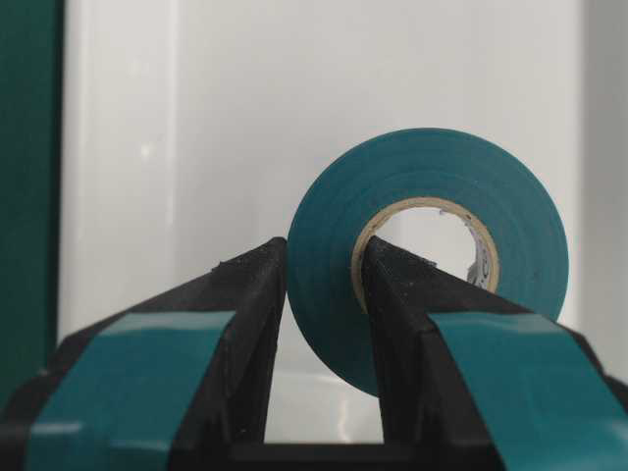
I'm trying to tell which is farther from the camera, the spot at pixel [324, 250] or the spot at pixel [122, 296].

The spot at pixel [122, 296].

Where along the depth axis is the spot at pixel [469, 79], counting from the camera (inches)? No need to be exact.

About 9 in.

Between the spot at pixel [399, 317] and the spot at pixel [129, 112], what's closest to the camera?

The spot at pixel [399, 317].

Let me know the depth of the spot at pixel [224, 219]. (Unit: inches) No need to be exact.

About 10 in.

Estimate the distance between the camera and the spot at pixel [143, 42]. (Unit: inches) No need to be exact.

About 10 in.

